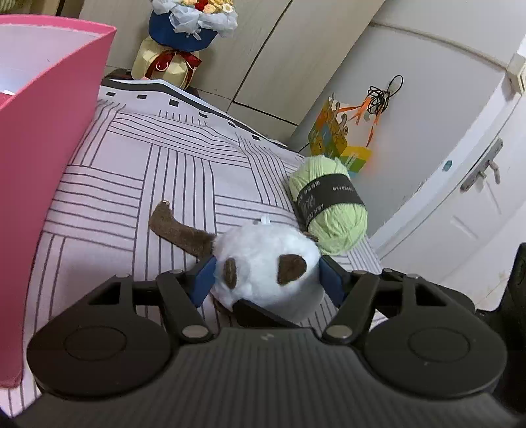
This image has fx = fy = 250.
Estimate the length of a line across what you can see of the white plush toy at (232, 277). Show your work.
Physical size ≈ 5.6 cm
Edge pixels: (227, 309), (242, 225)
Size in the image = √((242 - 227)² + (309 - 225)²) = 85 px
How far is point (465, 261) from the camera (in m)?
1.027
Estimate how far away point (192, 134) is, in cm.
30.3
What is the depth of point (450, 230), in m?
0.739
